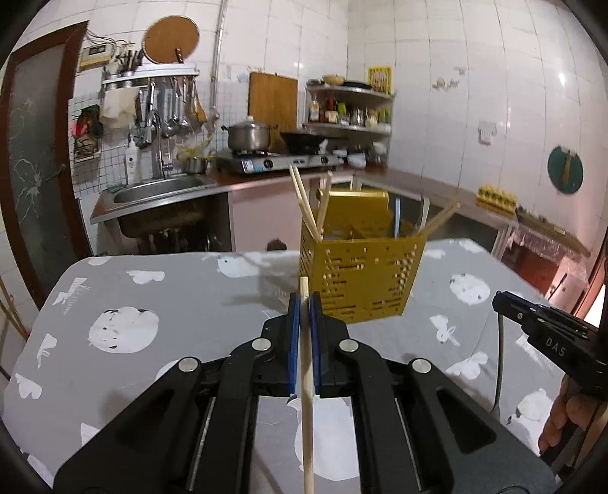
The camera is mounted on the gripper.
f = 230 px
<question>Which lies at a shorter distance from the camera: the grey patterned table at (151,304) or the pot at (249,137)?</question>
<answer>Looks like the grey patterned table.</answer>
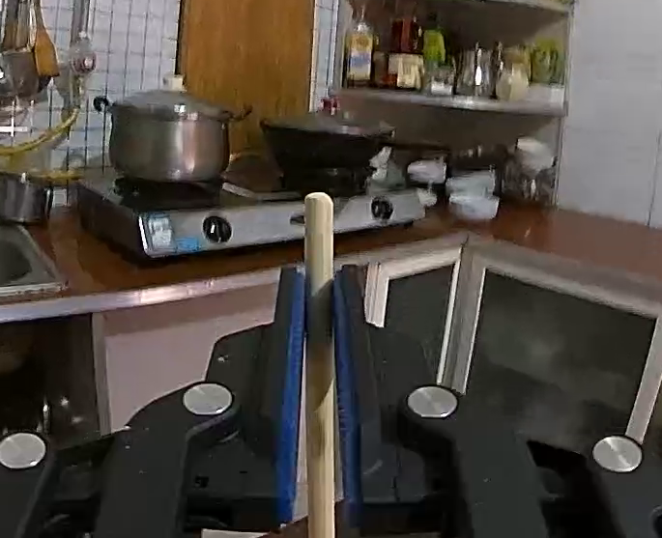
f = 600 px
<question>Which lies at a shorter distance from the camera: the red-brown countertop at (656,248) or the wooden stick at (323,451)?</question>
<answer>Looks like the wooden stick.</answer>
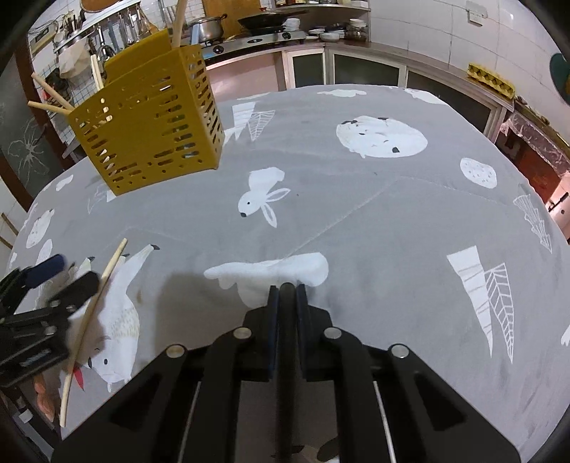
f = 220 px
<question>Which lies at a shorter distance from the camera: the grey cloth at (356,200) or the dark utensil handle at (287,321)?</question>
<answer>Looks like the dark utensil handle.</answer>
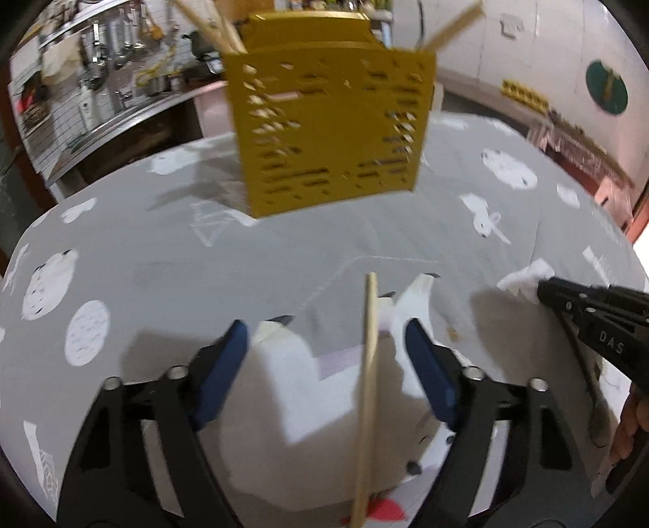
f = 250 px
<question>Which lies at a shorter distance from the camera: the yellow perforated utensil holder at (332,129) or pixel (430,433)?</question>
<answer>Looks like pixel (430,433).</answer>
